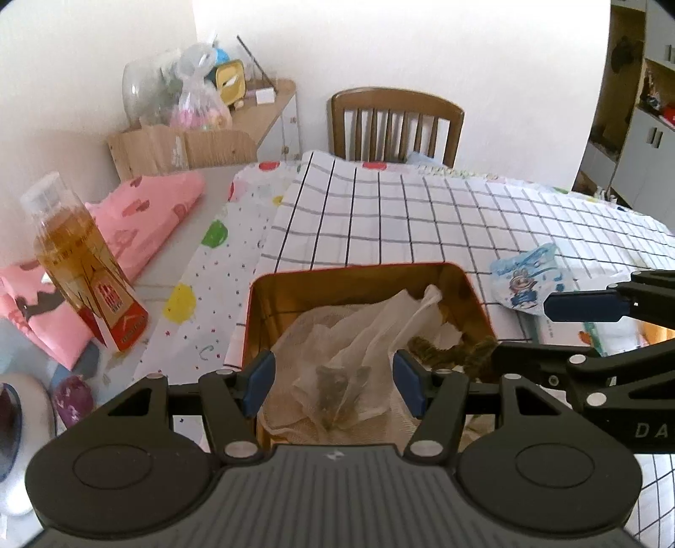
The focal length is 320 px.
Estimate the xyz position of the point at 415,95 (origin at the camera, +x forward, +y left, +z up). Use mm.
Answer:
(873, -262, 600)

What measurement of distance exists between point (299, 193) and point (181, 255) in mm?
180

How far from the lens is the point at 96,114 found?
0.455 meters

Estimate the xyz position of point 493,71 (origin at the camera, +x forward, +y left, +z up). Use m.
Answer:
(0.849, -0.574, 0.758)

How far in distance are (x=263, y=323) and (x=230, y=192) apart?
276mm

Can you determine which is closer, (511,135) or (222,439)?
(222,439)

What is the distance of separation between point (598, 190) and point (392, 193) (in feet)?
8.738

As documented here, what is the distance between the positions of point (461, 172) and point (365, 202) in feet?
0.720

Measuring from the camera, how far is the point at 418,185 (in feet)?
1.550

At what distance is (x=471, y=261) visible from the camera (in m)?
0.353

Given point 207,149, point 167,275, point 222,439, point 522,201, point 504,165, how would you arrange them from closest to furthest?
1. point 222,439
2. point 167,275
3. point 522,201
4. point 207,149
5. point 504,165

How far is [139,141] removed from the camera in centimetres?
49.5

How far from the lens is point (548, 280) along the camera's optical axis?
275 millimetres

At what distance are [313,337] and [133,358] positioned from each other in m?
0.186

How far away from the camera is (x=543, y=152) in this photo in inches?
41.19

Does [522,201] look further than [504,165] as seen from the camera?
No

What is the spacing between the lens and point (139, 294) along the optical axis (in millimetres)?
322

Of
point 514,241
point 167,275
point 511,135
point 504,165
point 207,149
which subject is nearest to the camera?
point 167,275

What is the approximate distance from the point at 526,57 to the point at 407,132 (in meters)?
0.588

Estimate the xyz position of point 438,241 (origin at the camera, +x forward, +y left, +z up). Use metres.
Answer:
(0.378, -0.129, 0.049)

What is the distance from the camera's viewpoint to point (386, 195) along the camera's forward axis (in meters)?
0.448

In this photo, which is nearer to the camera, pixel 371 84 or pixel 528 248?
pixel 528 248

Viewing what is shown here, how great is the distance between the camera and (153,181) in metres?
0.455
